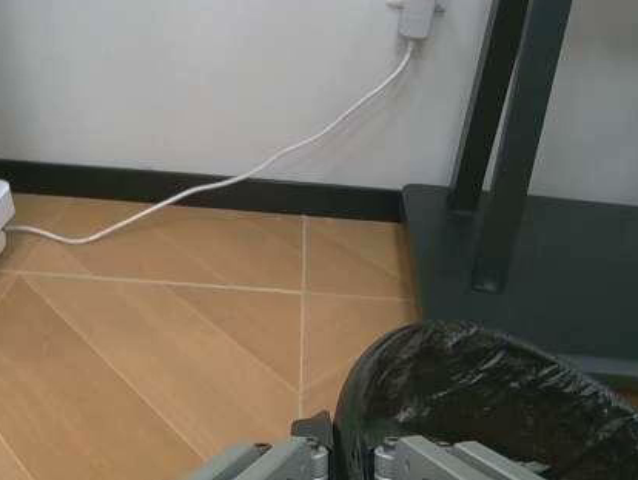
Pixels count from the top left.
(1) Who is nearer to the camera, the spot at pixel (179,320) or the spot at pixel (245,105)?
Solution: spot at pixel (179,320)
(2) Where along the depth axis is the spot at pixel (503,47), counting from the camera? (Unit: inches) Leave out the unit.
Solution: 32.1
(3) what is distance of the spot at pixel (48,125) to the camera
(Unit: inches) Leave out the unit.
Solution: 39.3
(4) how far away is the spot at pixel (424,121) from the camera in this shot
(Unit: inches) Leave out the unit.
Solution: 39.2
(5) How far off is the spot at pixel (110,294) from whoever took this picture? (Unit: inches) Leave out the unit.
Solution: 32.6
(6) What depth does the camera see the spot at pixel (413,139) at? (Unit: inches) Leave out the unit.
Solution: 39.9
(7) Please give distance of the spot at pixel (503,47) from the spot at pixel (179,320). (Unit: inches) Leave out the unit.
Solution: 21.8
